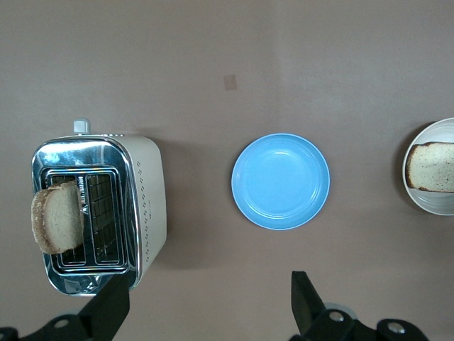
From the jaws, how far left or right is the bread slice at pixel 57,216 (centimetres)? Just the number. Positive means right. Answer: -23.2
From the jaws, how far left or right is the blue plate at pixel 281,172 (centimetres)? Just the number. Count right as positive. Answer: 11.7
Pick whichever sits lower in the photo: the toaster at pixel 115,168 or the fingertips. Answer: the fingertips
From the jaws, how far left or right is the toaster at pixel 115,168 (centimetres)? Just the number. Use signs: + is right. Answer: -15.4
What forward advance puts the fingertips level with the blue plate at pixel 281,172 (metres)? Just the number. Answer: 0.410
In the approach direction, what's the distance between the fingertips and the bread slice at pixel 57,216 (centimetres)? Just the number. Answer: 21.9
